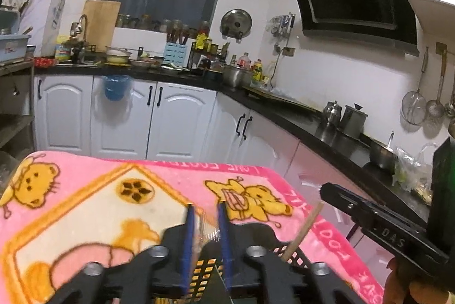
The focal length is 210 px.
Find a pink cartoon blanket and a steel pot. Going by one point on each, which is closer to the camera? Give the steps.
Pink cartoon blanket: pixel (67, 211), depth ≈ 34.1 cm
Steel pot: pixel (234, 76), depth ≈ 138.7 cm
Depths: 34.1 < 138.7
Closer to the camera: pink cartoon blanket
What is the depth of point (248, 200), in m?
0.511
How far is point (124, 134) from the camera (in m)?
1.348
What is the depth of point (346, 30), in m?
0.846
